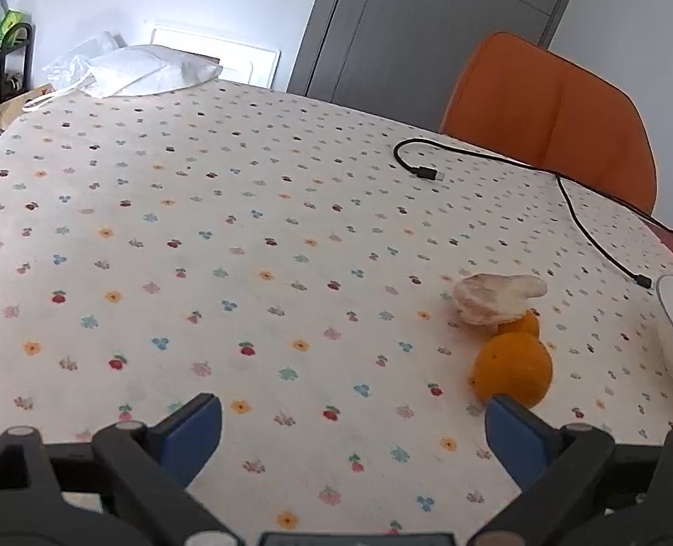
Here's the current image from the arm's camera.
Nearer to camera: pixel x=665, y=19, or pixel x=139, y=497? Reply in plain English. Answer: Depth-wise, of pixel x=665, y=19 and pixel x=139, y=497, the nearer is pixel x=139, y=497.
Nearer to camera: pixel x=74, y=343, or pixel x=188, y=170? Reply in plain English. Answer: Depth-wise, of pixel x=74, y=343 and pixel x=188, y=170, the nearer is pixel x=74, y=343.
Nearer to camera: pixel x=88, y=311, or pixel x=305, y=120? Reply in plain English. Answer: Depth-wise, of pixel x=88, y=311 and pixel x=305, y=120, the nearer is pixel x=88, y=311.
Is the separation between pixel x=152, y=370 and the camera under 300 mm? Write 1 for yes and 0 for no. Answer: 1
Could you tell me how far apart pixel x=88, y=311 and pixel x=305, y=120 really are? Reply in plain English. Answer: The distance separating pixel x=88, y=311 and pixel x=305, y=120 is roughly 330 mm.
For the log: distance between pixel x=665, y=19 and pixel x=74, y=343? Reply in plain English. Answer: The distance of pixel x=665, y=19 from pixel x=74, y=343 is about 1572 mm.
